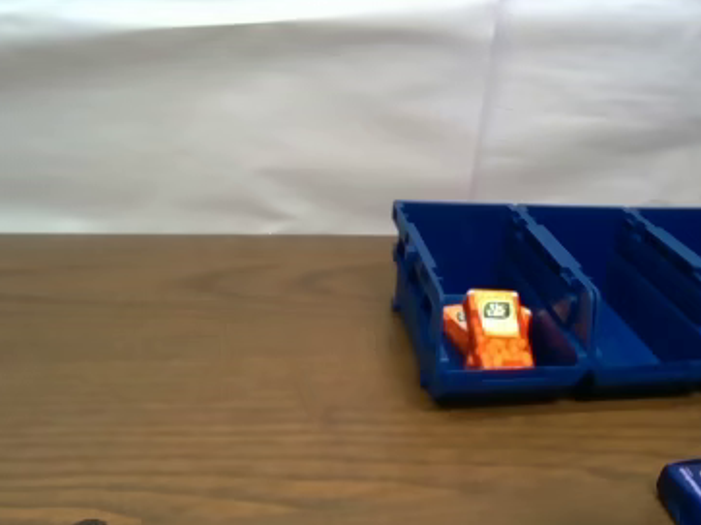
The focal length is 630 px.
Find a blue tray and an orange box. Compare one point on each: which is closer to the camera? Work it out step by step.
Blue tray: pixel (638, 283), depth ≈ 49.4 cm
Orange box: pixel (490, 305), depth ≈ 41.7 cm
Compare the depths: 41.7 < 49.4
Closer: orange box
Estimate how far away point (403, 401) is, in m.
0.406
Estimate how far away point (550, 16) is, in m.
0.550
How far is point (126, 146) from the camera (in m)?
0.544
